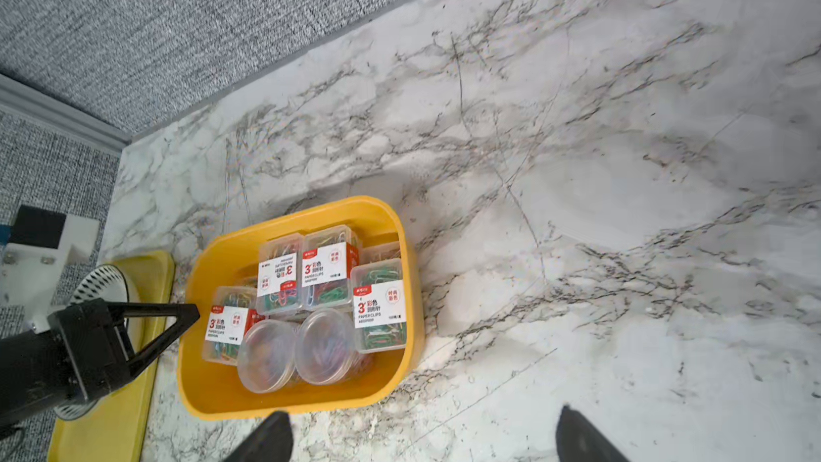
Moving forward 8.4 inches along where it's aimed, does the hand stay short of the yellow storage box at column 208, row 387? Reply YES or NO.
NO
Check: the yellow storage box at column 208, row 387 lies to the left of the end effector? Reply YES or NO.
YES
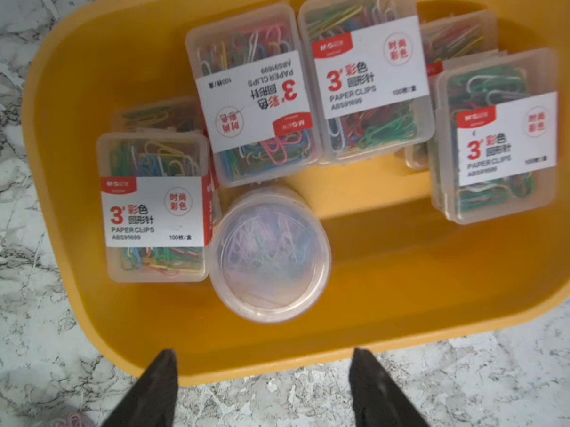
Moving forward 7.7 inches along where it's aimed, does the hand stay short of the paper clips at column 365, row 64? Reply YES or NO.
NO
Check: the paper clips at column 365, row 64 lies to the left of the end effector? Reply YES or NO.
NO
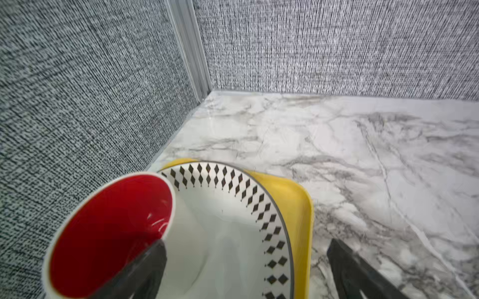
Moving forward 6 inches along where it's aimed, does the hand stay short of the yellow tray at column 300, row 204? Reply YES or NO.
NO
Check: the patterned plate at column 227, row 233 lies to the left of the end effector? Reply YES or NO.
YES
